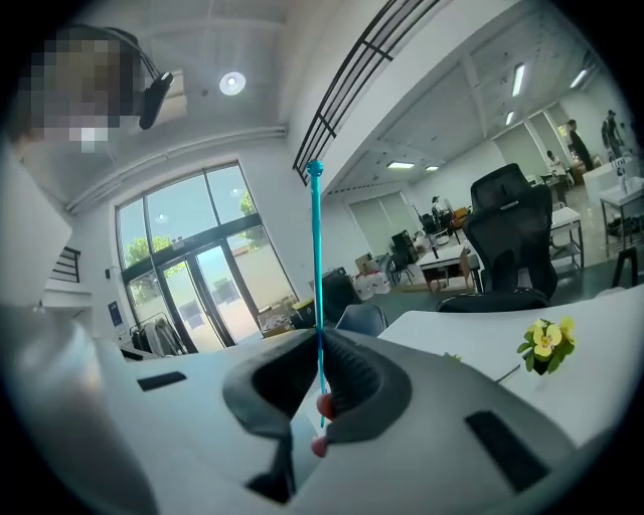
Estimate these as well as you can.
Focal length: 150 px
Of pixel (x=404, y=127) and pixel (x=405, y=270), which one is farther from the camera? pixel (x=405, y=270)
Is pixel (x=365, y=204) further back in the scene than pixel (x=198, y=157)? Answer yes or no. Yes
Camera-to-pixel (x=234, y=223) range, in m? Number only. 2.91
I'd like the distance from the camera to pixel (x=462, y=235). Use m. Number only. 3.50
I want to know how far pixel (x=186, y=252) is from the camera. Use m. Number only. 2.40
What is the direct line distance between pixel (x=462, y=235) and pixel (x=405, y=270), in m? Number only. 2.38
